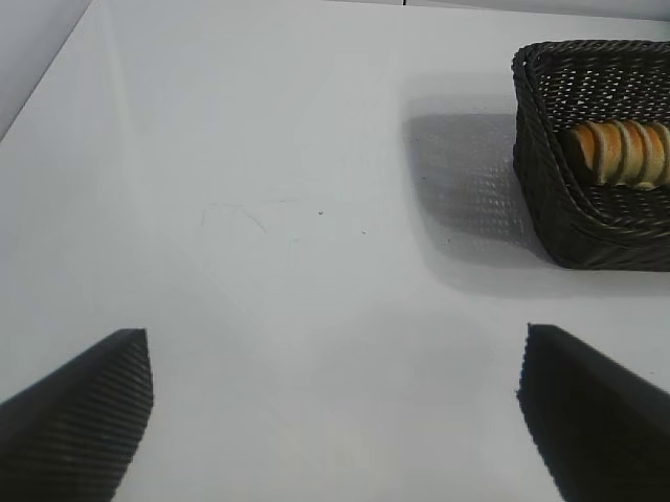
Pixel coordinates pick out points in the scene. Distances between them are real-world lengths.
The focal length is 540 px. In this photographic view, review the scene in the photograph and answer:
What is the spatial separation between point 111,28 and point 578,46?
51.4cm

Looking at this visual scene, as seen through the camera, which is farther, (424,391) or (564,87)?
(564,87)

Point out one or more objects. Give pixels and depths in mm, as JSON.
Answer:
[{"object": "basket", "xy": [544, 200], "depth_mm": 445}, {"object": "bread", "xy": [621, 152], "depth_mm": 492}]

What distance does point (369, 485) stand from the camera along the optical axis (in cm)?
35.0

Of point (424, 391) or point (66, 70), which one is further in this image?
point (66, 70)

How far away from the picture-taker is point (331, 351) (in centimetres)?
40.8

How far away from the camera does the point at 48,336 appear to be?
0.407 metres

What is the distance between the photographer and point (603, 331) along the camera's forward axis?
1.405 feet

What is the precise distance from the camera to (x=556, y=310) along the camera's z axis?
0.438 m

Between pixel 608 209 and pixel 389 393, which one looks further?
pixel 608 209

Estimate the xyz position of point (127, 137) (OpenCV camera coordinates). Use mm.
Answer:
(-214, -99, 542)

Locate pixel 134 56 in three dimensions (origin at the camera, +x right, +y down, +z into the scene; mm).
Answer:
(-233, -203, 614)

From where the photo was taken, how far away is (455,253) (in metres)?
0.469

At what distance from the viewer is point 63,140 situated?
0.537 m

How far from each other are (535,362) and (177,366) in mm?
328

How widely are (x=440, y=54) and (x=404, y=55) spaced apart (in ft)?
0.135

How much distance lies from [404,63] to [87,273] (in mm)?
398

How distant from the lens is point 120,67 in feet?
1.977
